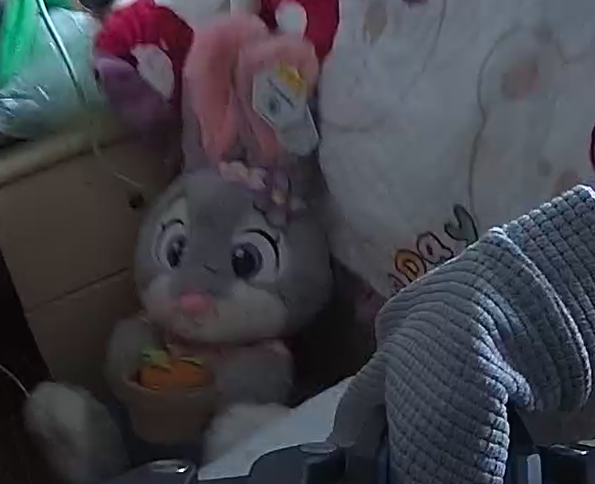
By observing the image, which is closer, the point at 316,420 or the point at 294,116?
the point at 316,420

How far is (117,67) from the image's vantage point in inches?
26.88

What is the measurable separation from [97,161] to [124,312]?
179 millimetres

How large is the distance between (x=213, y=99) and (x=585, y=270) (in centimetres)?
61.4

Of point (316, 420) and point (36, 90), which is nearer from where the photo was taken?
point (316, 420)

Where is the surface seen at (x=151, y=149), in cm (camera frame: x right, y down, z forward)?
(-16.1, -10.0, 73.4)

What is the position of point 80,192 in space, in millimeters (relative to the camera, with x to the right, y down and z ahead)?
(-241, -55, 726)

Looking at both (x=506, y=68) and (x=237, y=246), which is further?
(x=237, y=246)

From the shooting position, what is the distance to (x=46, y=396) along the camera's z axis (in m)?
0.638

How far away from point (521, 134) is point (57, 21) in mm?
534

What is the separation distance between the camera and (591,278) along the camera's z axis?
10.5 cm

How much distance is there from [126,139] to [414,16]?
0.341 m

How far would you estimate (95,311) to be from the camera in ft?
2.530

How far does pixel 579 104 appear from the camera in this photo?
420mm

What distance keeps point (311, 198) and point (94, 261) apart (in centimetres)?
26.1

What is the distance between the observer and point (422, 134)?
0.552 m

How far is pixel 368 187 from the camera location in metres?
0.617

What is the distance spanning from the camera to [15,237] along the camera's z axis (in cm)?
70.7

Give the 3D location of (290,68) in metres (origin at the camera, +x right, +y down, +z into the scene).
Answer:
(-0.010, -0.162, 0.631)

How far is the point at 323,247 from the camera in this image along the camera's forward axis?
711mm

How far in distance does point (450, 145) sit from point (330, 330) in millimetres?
296
